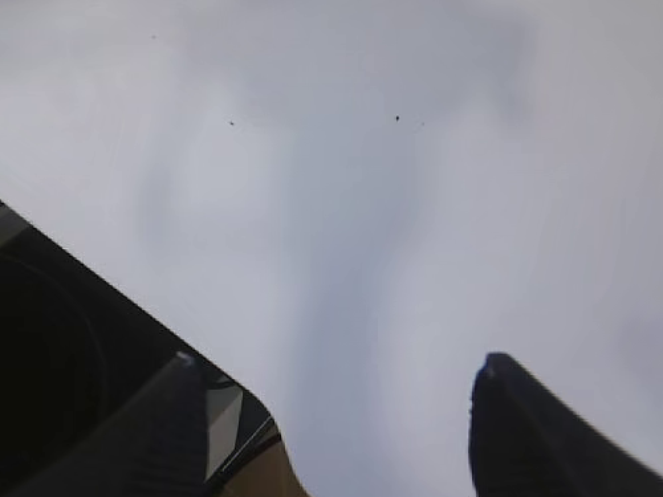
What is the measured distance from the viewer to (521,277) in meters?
0.330

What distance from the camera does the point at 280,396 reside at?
1.111 feet

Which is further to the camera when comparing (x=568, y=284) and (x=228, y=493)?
(x=228, y=493)

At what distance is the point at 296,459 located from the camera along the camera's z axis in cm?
34.2

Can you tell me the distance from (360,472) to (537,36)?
239 mm

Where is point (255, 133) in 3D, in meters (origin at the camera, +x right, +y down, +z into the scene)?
(-0.038, -0.058, 0.327)

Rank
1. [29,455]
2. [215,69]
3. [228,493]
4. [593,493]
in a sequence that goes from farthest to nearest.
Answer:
[228,493], [29,455], [215,69], [593,493]

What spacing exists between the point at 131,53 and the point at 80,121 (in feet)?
0.140

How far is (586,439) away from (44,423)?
0.466 meters

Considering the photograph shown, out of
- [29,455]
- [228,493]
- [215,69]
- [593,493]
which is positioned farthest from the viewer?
[228,493]

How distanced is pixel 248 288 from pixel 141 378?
192mm

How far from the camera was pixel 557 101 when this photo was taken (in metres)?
0.322

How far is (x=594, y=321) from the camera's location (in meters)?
0.331

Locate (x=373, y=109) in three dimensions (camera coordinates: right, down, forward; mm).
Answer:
(21, -70, 324)

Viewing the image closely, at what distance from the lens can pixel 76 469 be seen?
0.081 m

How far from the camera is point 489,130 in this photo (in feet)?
1.063

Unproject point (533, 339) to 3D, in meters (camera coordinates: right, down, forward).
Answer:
(0.103, 0.047, 0.333)

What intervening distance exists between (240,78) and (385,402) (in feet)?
0.591

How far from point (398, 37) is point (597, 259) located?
15.0 centimetres

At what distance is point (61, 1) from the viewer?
323 mm

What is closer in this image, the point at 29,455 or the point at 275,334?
the point at 275,334

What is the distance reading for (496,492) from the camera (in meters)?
0.105

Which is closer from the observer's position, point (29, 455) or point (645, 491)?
point (645, 491)
